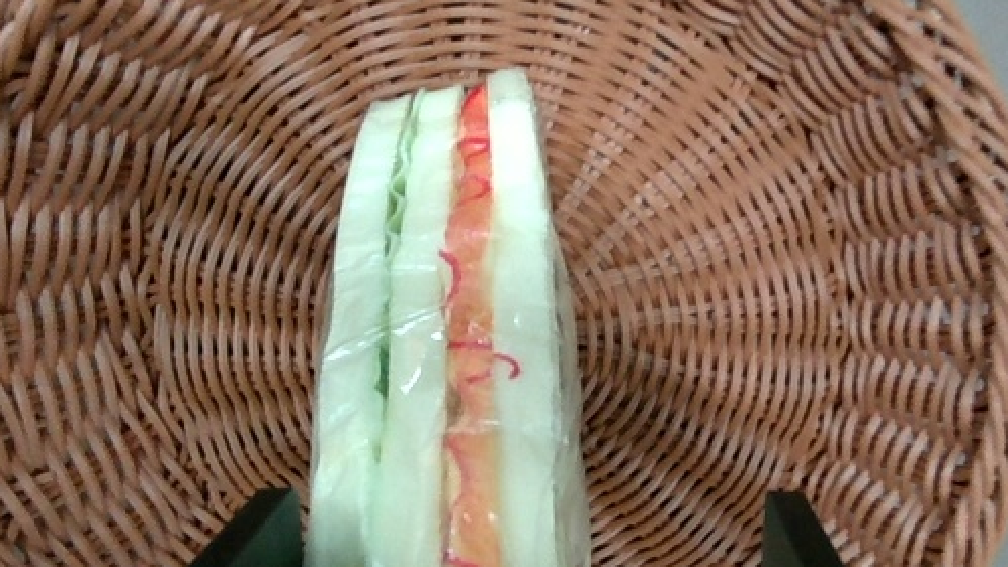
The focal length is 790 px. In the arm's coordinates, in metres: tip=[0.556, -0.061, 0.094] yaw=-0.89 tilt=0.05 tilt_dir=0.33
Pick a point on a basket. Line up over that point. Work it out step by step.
Basket: at (814, 160)
Spot straight below the gripper: (538, 502)
Gap right in the image ~ 0.080 m
Gap up in the image ~ 0.069 m
Image right, in the arm's axes = (cos(yaw), sin(yaw)) = (cos(-0.89), sin(-0.89)) = (0.629, -0.777)
Image up, in the arm's axes = (-sin(yaw), cos(yaw)) = (0.777, 0.629)
Move = gap right * image right + gap up * image up = 0.080 * (0.629, -0.777) + 0.069 * (0.777, 0.629) = (0.104, -0.019) m
Target = tip + move = (0.556, -0.061) + (0.104, -0.019) = (0.660, -0.080) m
Distance to move = sqrt(0.104**2 + (-0.019)**2) = 0.106 m
Already lined up (within 0.02 m)? 0.106 >= 0.02, so no
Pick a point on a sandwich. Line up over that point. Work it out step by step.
Sandwich: at (452, 403)
Spot straight below the gripper: (538, 502)
Gap right in the image ~ -0.016 m
Gap up in the image ~ 0.023 m
Image right, in the arm's axes = (cos(yaw), sin(yaw)) = (cos(-0.89), sin(-0.89)) = (0.629, -0.777)
Image up, in the arm's axes = (-sin(yaw), cos(yaw)) = (0.777, 0.629)
Move = gap right * image right + gap up * image up = -0.016 * (0.629, -0.777) + 0.023 * (0.777, 0.629) = (0.008, 0.027) m
Target = tip + move = (0.556, -0.061) + (0.008, 0.027) = (0.564, -0.034) m
Distance to move = sqrt(0.008**2 + 0.027**2) = 0.028 m
Already lined up (within 0.02 m)? 0.028 >= 0.02, so no
